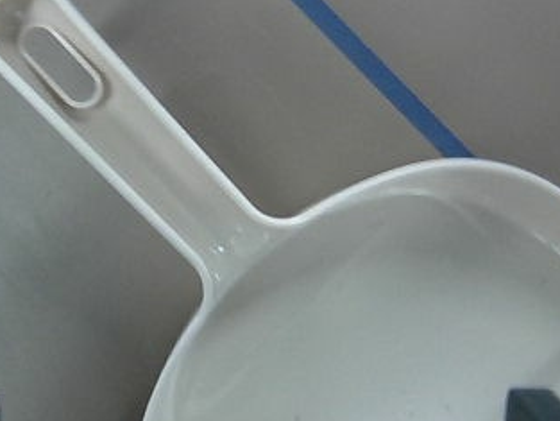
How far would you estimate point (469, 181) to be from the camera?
0.364 m

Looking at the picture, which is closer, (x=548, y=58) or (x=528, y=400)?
(x=528, y=400)

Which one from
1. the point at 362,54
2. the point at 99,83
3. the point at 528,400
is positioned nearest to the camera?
the point at 528,400

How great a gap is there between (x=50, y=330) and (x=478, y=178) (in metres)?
0.192

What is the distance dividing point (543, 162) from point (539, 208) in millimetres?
24

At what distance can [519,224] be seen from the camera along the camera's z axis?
37.5cm

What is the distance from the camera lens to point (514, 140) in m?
0.376

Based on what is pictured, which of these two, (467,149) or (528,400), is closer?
(528,400)

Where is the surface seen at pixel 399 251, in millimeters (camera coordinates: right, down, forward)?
(51, 18, 370)

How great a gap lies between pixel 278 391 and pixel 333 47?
0.492ft

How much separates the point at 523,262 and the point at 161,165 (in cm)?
16.3

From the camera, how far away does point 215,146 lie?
1.169 ft

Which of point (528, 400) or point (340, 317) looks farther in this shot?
point (340, 317)

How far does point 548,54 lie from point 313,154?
0.111 metres

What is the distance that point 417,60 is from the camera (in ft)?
1.205

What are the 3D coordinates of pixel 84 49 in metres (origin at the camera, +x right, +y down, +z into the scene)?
(-0.081, -0.067, 0.340)

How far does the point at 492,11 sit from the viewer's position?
0.371 metres

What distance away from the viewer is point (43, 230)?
34.8 centimetres

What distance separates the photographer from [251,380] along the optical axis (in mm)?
363

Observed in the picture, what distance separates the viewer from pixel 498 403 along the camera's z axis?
0.382m

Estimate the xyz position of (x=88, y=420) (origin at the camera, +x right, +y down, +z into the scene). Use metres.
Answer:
(-0.082, 0.090, 0.356)

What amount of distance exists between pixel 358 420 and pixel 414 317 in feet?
0.166

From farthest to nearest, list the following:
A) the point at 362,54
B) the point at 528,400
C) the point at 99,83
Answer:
the point at 362,54 > the point at 99,83 > the point at 528,400
